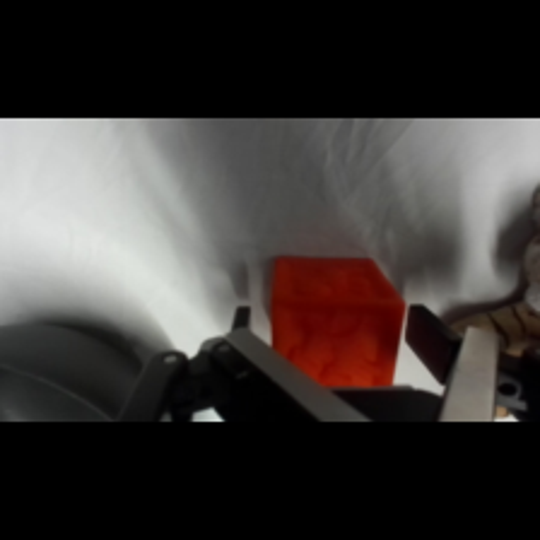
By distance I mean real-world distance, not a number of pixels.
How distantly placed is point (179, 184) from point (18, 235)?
3.92 inches

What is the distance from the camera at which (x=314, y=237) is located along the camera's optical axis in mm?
157

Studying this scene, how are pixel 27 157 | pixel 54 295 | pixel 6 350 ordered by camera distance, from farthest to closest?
pixel 54 295
pixel 27 157
pixel 6 350

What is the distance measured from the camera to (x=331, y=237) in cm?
15.6

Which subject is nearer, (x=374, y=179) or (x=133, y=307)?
(x=374, y=179)

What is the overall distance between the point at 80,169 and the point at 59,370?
0.099 meters

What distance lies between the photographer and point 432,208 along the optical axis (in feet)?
0.487

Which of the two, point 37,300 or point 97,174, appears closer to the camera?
point 97,174

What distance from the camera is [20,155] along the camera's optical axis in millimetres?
149

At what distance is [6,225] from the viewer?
16.3cm

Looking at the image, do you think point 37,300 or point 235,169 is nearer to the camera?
point 235,169

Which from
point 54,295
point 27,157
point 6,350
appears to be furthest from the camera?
point 54,295

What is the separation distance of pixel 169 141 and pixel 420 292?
6.14 inches

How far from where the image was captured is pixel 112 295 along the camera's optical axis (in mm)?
175

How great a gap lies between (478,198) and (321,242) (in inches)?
3.15

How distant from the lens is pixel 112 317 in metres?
0.180

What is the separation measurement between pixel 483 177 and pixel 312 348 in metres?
0.119

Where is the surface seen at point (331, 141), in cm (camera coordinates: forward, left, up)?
(14.0, -2.9, 6.4)

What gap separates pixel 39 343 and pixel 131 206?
8.0cm

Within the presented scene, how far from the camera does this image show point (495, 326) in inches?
6.07

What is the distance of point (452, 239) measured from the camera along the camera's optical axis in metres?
0.153

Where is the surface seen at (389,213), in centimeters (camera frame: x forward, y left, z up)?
(15.0, -6.1, 3.1)

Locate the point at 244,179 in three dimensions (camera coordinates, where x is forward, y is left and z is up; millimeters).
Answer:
(148, 13, 48)
